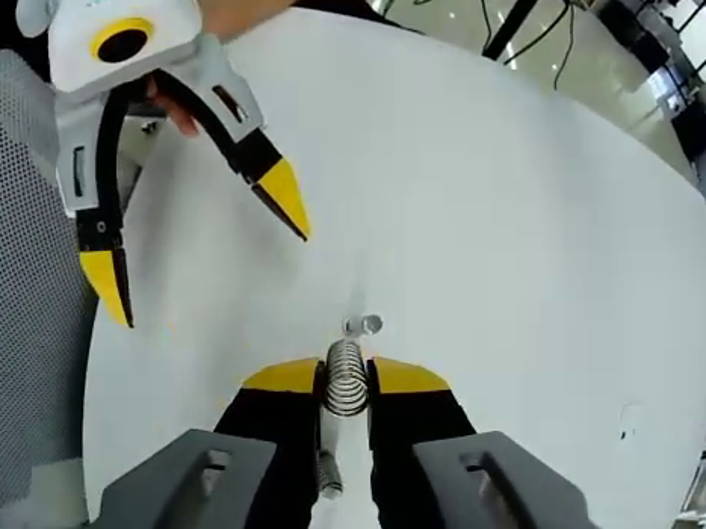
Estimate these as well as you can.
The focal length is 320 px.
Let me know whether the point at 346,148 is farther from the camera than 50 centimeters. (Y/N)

N

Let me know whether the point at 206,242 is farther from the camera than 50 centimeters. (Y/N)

N

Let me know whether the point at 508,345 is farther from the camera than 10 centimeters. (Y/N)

Y

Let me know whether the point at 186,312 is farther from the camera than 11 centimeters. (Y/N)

Y

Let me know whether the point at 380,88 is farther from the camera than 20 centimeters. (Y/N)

Y

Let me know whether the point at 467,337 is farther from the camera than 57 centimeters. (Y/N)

N

